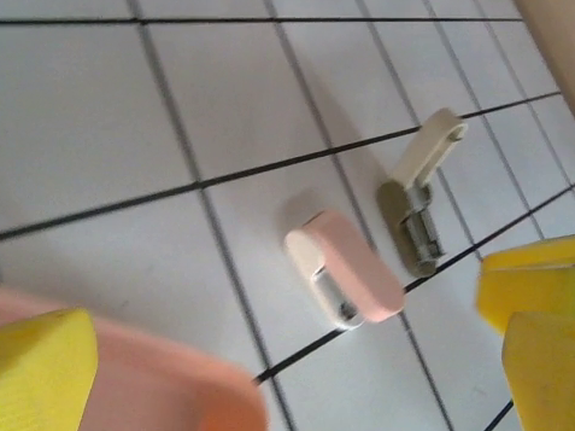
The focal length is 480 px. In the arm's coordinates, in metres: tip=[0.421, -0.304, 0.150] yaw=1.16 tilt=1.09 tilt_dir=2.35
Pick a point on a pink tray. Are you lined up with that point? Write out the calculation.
Pink tray: at (163, 392)
Going straight down, the gripper lands at: (108, 378)
Gap right in the image ≈ 0.024 m
Gap up in the image ≈ -0.005 m
Image right, in the arm's axes = (cos(yaw), sin(yaw)) = (cos(1.16), sin(1.16)) = (0.399, 0.917)
Image up, in the arm's axes = (-sin(yaw), cos(yaw)) = (-0.917, 0.399)
Move = gap right × image right + gap up × image up = 0.024 × (0.399, 0.917) + (-0.005) × (-0.917, 0.399) = (0.014, 0.020) m
Target = tip + move = (0.421, -0.304) + (0.014, 0.020) = (0.435, -0.284) m
Distance to move = √(0.014² + 0.020²) = 0.024 m
Lined up (within 0.02 m)? 0.024 ≥ 0.02, so no
